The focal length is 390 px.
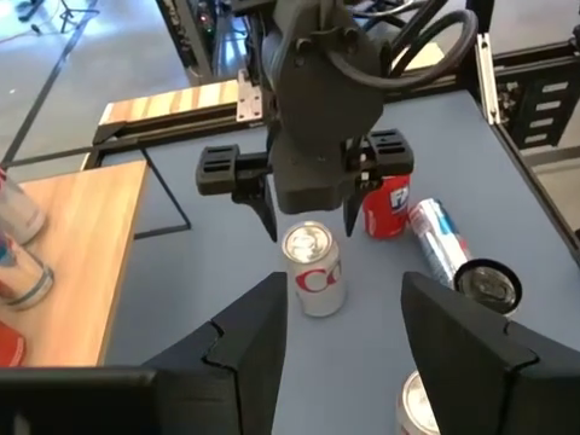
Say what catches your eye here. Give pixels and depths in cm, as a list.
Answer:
- can (314, 277): 42.2 cm

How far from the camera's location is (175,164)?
29.30 inches

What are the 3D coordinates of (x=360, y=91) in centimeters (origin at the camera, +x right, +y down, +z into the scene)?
(4.1, -7.4, 22.6)

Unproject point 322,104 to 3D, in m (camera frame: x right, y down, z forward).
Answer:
(0.019, -0.066, 0.228)

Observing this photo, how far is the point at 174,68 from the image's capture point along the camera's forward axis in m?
2.680

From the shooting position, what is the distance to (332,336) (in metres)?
0.472

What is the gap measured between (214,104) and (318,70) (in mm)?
661

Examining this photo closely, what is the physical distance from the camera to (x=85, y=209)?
1.592 feet

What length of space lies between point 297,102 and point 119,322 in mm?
452

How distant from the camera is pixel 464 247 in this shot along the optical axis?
1.556 feet

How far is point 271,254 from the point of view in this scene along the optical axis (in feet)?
1.871

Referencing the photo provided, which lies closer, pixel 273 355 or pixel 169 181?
pixel 273 355

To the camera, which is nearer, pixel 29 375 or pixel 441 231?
pixel 29 375

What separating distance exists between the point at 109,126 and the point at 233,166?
626 millimetres

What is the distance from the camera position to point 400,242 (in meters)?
0.539

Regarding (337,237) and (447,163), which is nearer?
(337,237)

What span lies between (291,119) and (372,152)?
0.139 m

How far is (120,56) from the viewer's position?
295.0 cm
